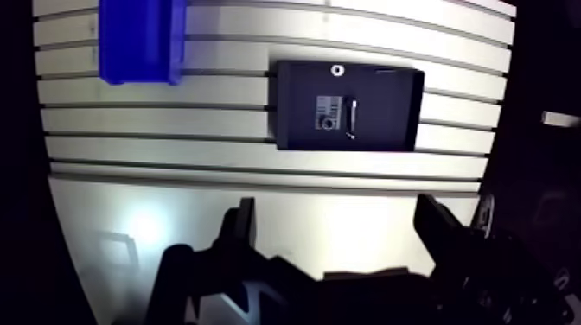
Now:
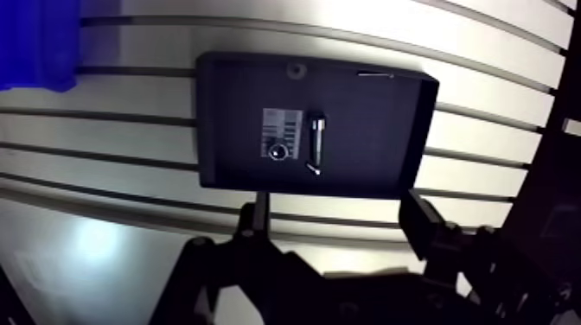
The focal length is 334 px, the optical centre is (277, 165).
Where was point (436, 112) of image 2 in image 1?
[424, 94]
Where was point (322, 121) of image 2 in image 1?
[355, 101]
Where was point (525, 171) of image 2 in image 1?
[493, 133]
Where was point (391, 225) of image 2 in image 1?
[402, 177]
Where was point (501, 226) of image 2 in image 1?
[482, 176]
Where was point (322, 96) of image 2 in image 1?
[353, 86]
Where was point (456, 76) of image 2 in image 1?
[437, 69]
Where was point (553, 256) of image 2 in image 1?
[549, 240]
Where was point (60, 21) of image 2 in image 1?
[178, 34]
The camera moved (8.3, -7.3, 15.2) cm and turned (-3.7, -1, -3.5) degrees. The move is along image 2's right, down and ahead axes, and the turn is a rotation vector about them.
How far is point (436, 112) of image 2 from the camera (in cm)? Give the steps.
In image 1: (424, 94)
Lens distortion: too large to triangulate
Depth ≈ 30.4 cm
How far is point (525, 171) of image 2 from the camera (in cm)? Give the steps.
In image 1: (493, 133)
Lens distortion: too large to triangulate
Depth ≈ 33.3 cm
